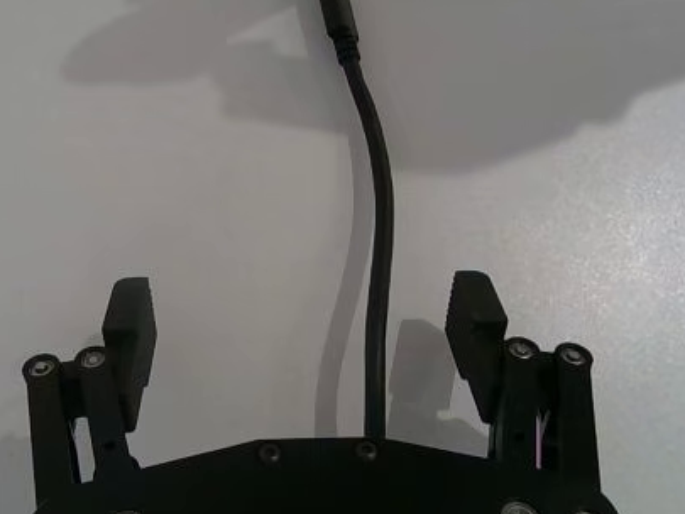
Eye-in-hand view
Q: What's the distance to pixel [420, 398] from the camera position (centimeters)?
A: Around 18.3 cm.
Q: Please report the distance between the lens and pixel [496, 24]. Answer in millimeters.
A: Around 214 mm.
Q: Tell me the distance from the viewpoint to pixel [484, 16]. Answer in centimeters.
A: Around 21.5 cm.
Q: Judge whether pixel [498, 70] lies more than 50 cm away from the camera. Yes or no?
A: No.
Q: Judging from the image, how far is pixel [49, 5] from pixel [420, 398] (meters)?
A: Around 0.174 m.
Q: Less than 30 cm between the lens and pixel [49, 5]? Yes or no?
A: Yes.
